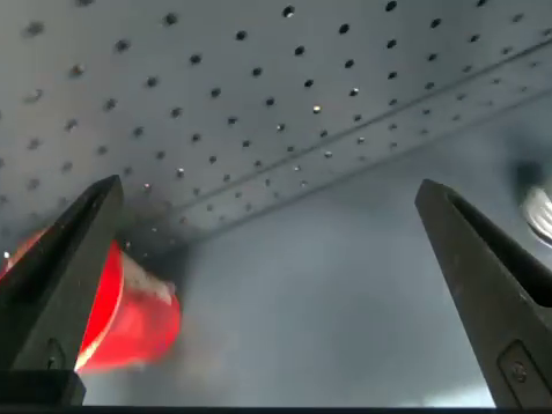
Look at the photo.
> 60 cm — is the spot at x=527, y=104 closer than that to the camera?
Yes
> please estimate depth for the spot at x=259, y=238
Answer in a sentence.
It's roughly 31.6 cm from the lens.
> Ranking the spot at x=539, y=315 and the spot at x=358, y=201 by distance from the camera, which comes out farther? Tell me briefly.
The spot at x=358, y=201.
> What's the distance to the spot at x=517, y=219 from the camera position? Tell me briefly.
Roughly 28.1 cm from the viewpoint.
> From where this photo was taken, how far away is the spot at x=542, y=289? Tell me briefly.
About 8.9 cm.
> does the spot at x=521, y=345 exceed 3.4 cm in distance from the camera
Yes
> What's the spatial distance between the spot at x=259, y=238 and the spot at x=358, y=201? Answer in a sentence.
I'd say 8.4 cm.
